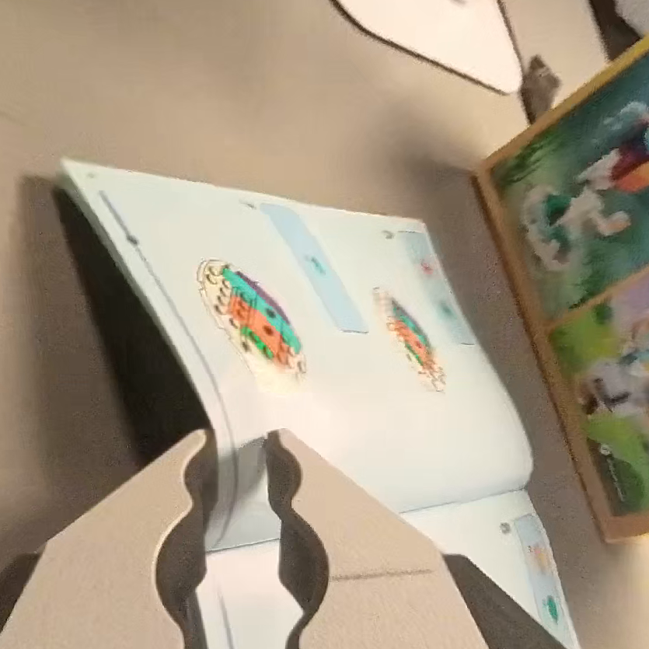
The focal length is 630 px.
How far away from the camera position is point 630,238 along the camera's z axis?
0.298 m

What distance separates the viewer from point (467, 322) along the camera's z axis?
292mm

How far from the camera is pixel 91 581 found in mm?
80

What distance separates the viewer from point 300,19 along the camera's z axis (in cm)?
30.8

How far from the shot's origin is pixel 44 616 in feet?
0.238
